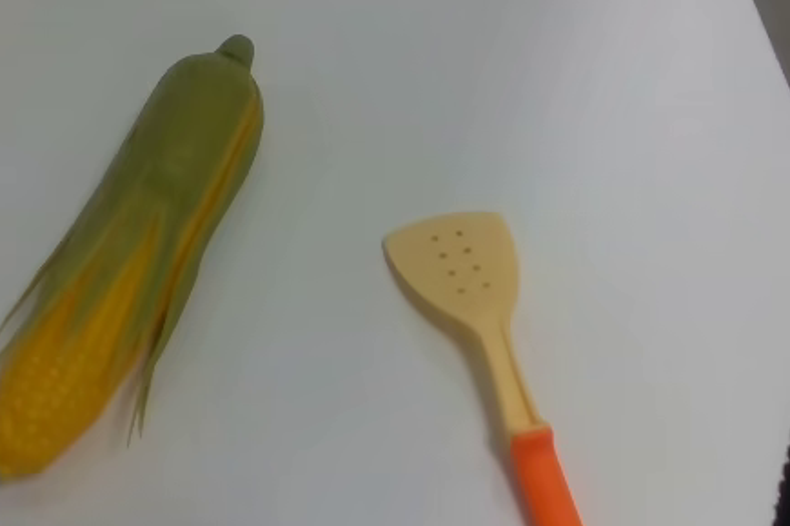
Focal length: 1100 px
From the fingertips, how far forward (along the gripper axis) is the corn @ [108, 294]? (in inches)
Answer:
9.8 in
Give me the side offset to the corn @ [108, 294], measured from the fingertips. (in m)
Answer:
0.066 m to the left
